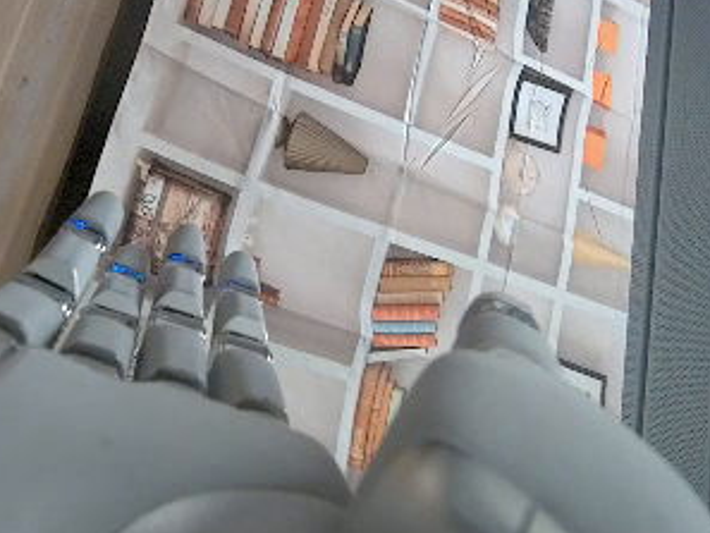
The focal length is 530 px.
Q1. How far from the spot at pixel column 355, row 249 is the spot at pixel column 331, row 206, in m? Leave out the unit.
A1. 0.065

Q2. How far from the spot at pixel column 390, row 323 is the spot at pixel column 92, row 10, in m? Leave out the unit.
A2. 0.513

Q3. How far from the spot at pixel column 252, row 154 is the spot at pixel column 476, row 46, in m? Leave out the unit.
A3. 0.404

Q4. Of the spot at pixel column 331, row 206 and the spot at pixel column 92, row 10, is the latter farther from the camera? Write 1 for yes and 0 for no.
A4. 0

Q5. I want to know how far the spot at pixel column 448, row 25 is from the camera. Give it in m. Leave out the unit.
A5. 0.846

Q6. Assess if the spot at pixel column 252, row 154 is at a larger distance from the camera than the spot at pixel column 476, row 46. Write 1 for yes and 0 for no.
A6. 0

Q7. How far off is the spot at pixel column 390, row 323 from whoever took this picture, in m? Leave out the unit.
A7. 0.754

